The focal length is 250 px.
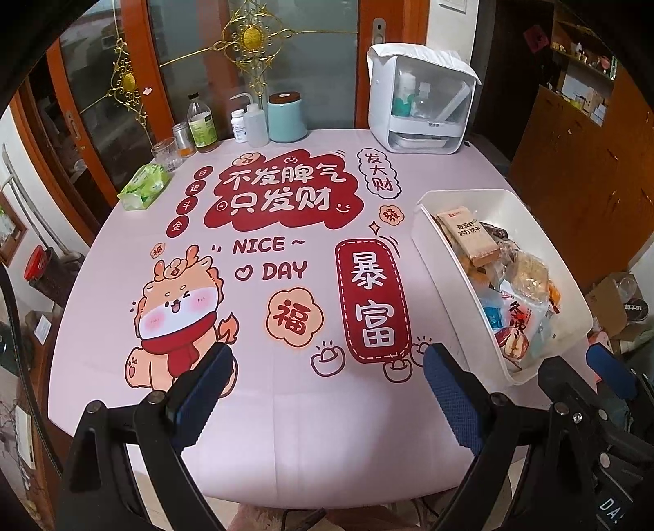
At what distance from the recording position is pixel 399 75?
1.369 ft

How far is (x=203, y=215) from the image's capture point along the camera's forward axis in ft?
1.516

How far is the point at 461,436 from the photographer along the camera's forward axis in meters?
0.065

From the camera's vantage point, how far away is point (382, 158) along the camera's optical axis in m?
0.565

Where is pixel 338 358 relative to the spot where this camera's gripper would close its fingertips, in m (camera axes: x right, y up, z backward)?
(0.017, -0.068, -0.177)

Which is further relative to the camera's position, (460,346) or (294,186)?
(294,186)

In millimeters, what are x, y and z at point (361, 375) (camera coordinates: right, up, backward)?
(45, -123, -293)

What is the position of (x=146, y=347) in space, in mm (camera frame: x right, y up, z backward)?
(-276, -109, -307)

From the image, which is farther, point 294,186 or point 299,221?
point 294,186

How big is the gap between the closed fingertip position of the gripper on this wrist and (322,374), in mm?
186

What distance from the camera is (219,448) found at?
9.38 inches

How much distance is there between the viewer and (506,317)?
0.283 metres

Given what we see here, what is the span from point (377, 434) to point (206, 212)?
19.33 inches

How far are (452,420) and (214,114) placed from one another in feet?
2.866

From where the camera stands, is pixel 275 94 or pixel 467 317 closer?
pixel 467 317

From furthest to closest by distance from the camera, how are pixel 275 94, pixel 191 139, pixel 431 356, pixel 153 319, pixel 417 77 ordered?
pixel 191 139, pixel 275 94, pixel 417 77, pixel 153 319, pixel 431 356

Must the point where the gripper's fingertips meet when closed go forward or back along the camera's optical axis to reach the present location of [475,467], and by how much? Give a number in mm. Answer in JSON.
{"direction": "back", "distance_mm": 88}

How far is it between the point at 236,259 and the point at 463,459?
0.450 metres

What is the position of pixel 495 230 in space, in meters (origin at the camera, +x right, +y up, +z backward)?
(0.308, 0.084, -0.375)

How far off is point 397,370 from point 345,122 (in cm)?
72.9

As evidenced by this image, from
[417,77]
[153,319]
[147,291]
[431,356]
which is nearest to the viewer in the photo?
[431,356]

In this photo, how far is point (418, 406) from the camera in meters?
0.268

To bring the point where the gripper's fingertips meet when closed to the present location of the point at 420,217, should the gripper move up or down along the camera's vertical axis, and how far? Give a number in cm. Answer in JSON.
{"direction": "up", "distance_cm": 12.4}

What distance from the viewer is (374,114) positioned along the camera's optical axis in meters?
0.552

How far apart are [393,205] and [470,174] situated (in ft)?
0.962

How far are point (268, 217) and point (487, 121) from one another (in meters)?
3.280

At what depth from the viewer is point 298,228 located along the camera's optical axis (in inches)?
16.94
